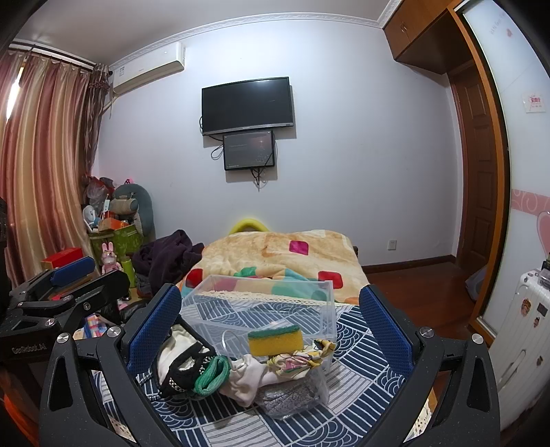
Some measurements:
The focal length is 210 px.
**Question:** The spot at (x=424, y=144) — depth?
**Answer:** About 1.46 m.

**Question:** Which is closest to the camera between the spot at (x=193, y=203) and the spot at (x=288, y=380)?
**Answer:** The spot at (x=288, y=380).

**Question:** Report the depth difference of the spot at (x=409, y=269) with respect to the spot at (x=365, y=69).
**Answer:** About 0.40 m.

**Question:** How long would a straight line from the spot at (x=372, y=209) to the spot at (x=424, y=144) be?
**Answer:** About 0.84 m.

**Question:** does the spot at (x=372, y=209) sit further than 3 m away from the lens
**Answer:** No.

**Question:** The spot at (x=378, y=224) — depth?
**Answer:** About 1.68 m.

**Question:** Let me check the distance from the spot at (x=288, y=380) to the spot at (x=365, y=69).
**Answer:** About 2.13 m.

